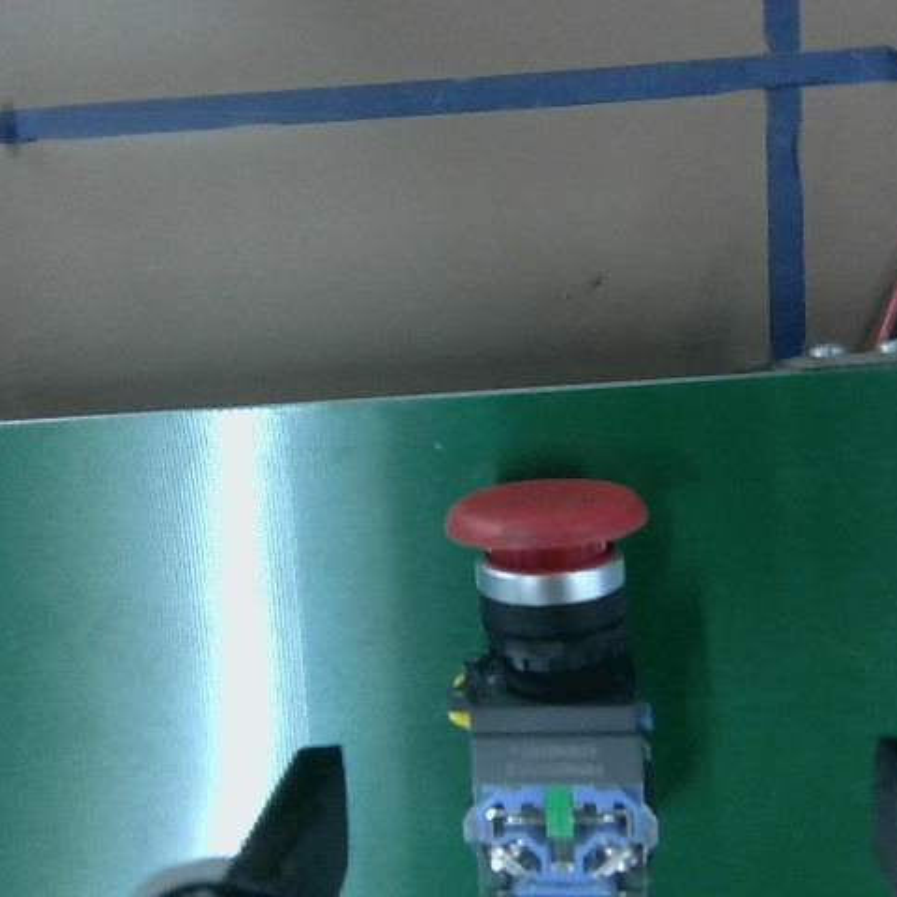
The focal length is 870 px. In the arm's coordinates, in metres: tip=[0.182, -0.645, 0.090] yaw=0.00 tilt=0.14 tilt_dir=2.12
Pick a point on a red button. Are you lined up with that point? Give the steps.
Red button: pixel (533, 524)
Going straight down, the gripper lands at: (604, 749)
Error right in the image ≈ -0.013 m
Error up in the image ≈ 0.043 m
Image right, in the arm's axes = (cos(yaw), sin(yaw)) = (cos(0.00), sin(0.00)) = (1.000, 0.000)
Image up, in the arm's axes = (-sin(yaw), cos(yaw)) = (0.000, 1.000)
Move = error right · image right + error up · image up = -0.013 · (1.000, 0.000) + 0.043 · (0.000, 1.000) = (-0.013, 0.043) m
New position = tip + move = (0.182, -0.645) + (-0.013, 0.043) = (0.169, -0.602) m
Distance to move = √((-0.013)² + 0.043²) = 0.045 m
Lined up (within 0.02 m)? 0.045 ≥ 0.02, so no
